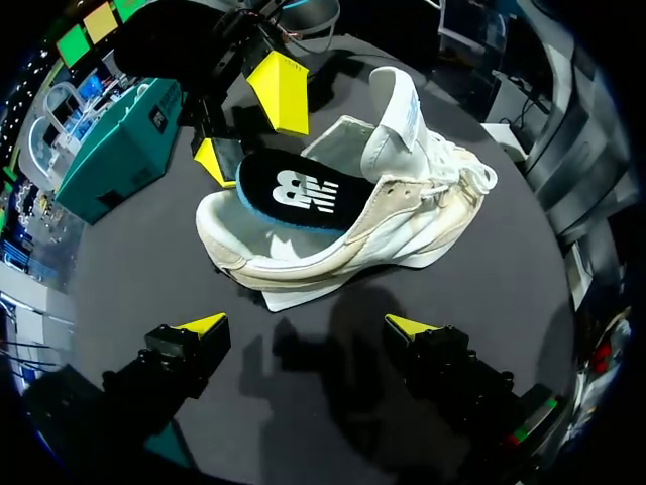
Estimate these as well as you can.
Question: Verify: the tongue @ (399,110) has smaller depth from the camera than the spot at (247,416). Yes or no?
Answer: yes

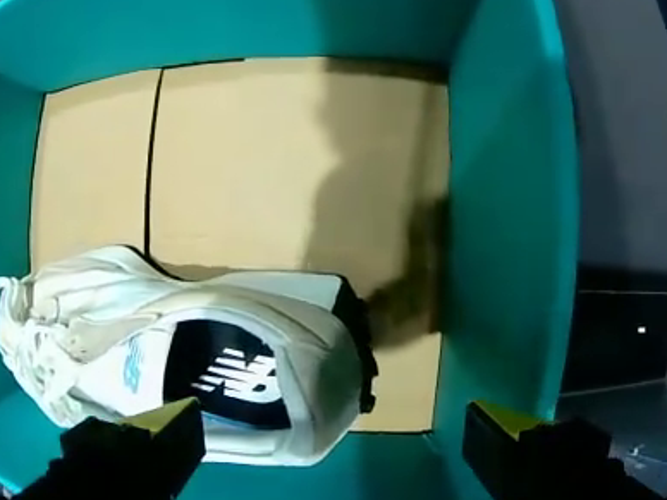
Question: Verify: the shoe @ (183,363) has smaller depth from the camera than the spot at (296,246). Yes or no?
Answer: yes

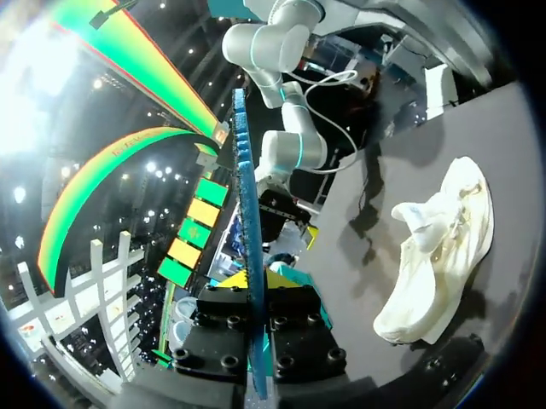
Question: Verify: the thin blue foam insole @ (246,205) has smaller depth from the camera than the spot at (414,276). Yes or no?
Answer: yes

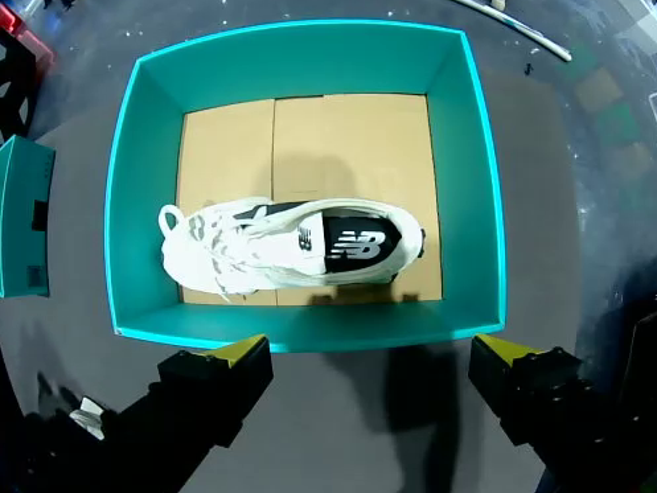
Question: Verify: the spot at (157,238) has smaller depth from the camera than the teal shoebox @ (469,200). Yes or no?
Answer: no

